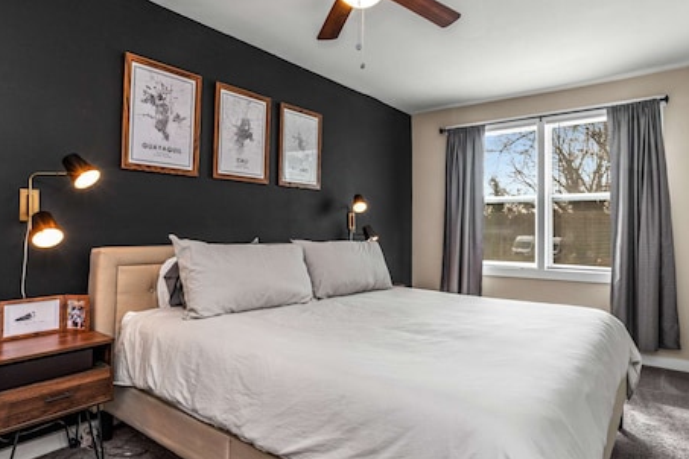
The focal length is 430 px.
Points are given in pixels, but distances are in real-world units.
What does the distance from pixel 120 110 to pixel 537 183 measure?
3.72 meters

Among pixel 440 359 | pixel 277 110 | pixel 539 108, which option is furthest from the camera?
pixel 539 108

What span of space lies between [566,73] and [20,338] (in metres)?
4.31

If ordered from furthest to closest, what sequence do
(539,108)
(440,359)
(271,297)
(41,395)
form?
(539,108) > (271,297) > (41,395) > (440,359)

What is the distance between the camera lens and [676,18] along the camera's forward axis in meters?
2.77

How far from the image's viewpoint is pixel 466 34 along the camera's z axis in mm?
3041

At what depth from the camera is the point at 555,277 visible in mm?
4149

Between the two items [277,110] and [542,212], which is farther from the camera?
[542,212]

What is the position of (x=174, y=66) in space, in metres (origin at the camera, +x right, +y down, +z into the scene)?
(-1.11, -1.07, 2.86)

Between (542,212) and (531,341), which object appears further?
(542,212)

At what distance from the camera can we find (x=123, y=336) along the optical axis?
233cm

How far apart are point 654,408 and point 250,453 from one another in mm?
2682

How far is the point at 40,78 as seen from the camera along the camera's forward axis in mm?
2296

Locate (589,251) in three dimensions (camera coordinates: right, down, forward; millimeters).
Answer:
(2351, 209, 4058)

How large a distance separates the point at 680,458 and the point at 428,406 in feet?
6.18

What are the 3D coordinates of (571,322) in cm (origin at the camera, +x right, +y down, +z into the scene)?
(113, 46, 212)

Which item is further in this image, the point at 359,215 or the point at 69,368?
the point at 359,215

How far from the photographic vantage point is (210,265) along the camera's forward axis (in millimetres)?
2365

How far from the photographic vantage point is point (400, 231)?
5.03 m

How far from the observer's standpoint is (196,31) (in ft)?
9.81

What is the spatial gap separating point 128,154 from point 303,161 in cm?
146

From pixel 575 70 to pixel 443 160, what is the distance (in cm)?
163

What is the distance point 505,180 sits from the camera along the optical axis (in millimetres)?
4559
